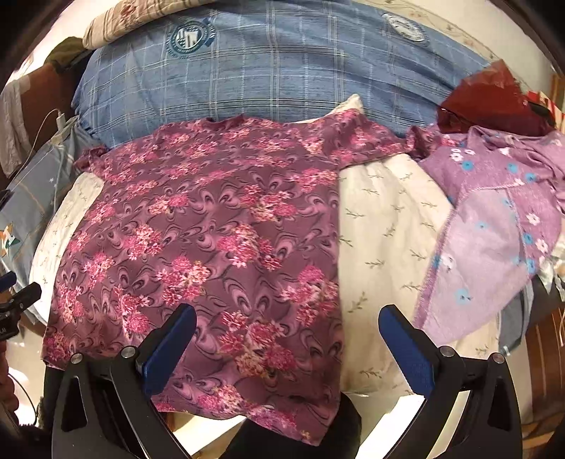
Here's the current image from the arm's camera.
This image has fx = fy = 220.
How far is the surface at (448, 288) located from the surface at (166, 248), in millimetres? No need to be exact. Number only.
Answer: 324
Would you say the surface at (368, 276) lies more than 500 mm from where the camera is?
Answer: no
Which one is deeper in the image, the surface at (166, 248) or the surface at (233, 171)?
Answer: surface at (233, 171)
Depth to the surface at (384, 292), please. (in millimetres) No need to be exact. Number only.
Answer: 202
